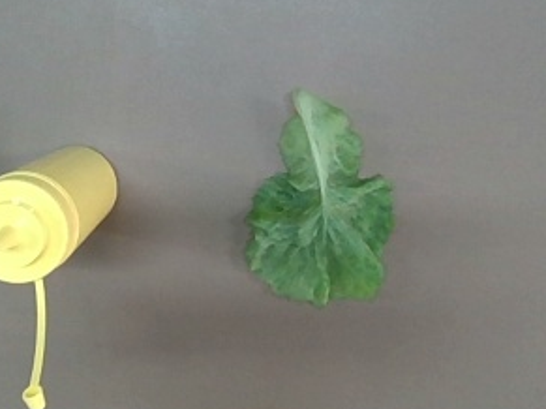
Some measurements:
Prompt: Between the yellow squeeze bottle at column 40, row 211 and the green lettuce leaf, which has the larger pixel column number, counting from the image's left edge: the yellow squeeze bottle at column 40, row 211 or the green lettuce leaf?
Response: The green lettuce leaf

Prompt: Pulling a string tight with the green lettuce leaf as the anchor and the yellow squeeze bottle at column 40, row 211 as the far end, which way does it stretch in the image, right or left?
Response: Left

